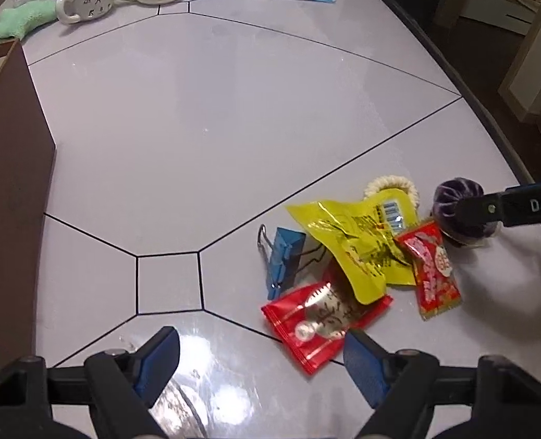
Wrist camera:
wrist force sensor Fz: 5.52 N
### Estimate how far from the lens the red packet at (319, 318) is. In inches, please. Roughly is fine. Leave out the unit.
9

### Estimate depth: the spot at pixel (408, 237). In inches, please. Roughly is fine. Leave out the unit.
11

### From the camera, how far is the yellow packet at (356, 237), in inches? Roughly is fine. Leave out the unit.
10

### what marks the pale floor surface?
It has thin dark lines dividing it into tile-like shapes.

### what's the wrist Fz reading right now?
5.52 N

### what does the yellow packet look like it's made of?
It looks like thin, shiny plastic or foil wrapper material.

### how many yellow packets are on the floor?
There is one yellow packet.

